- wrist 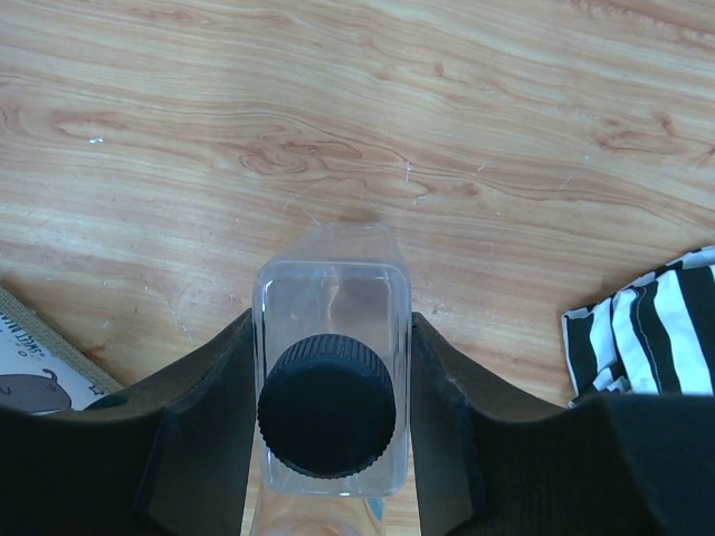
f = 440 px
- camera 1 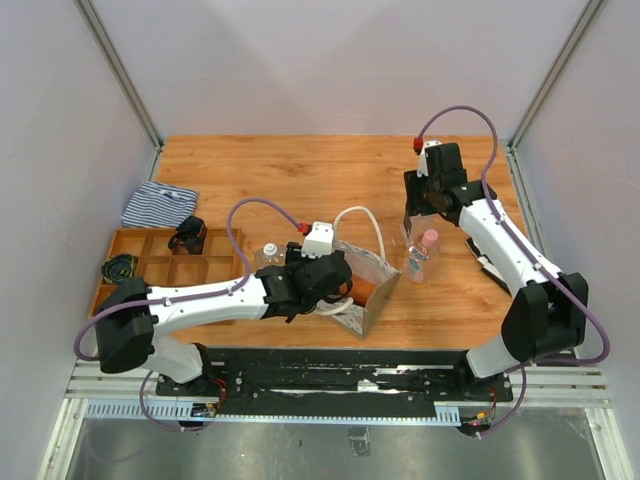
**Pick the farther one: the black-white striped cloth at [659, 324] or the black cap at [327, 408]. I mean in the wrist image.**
The black-white striped cloth

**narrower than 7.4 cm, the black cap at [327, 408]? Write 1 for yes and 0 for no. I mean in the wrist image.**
1

